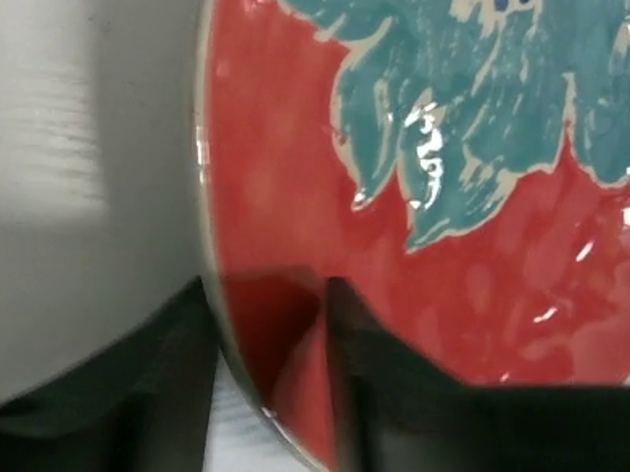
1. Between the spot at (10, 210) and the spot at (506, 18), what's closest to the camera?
The closer one is the spot at (10, 210).
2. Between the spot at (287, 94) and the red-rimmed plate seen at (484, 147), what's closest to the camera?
The closer one is the spot at (287, 94).
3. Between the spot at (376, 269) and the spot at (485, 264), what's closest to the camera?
The closer one is the spot at (376, 269).
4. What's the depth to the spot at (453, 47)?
Roughly 16 cm.
